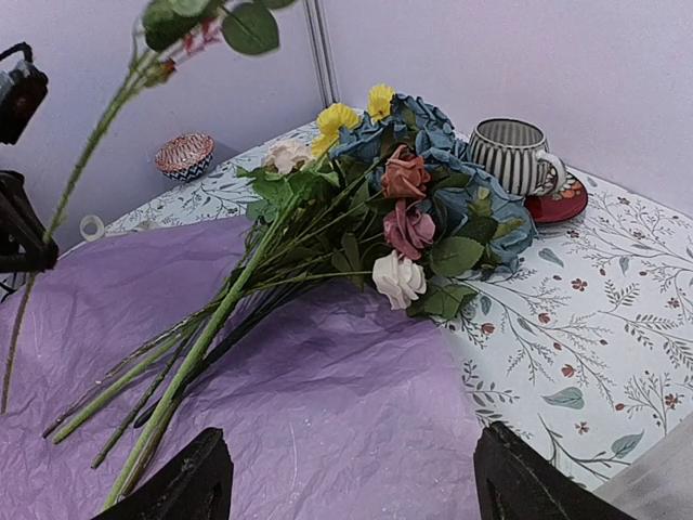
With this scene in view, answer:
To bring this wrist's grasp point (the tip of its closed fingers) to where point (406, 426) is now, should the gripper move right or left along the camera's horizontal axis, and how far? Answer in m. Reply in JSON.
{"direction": "right", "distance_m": 0.034}

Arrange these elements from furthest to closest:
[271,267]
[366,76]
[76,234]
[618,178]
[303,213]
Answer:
[366,76] → [76,234] → [618,178] → [303,213] → [271,267]

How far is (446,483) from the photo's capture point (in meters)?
0.18

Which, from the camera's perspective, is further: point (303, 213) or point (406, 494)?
point (303, 213)

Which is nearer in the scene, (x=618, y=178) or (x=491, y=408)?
(x=491, y=408)

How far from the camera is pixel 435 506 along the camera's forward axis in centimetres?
17.2

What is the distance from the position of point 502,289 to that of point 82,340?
43.4 centimetres

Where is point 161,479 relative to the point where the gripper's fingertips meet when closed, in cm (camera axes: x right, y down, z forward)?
(-4.2, -0.4, -3.0)

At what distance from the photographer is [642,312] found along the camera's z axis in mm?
263

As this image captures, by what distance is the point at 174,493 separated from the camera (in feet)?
0.20

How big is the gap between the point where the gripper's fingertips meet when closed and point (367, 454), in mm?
127

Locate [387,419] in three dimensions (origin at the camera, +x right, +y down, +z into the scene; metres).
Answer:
(0.024, 0.100, 0.213)

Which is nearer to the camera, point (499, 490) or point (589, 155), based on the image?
point (499, 490)

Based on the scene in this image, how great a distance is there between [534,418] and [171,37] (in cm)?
32.8

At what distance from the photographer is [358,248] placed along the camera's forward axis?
0.30 m

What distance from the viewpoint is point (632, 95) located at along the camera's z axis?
33.5 cm

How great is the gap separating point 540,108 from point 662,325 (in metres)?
0.35

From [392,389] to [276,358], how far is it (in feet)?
0.37

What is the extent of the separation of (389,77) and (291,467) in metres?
0.67

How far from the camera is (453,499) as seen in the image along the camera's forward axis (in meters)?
0.17

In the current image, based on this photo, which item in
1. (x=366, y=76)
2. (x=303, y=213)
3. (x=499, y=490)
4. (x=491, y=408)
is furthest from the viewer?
(x=366, y=76)

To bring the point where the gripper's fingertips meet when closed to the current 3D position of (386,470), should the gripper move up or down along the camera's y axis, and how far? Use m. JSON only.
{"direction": "down", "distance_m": 0.073}

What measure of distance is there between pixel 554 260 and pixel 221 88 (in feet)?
2.15

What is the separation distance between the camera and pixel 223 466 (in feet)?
0.29

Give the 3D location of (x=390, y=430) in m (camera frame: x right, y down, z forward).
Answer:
(0.026, 0.105, 0.208)

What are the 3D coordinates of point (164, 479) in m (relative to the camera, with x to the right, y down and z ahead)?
(-0.040, 0.048, 0.063)

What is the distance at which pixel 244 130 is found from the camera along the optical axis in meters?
0.73
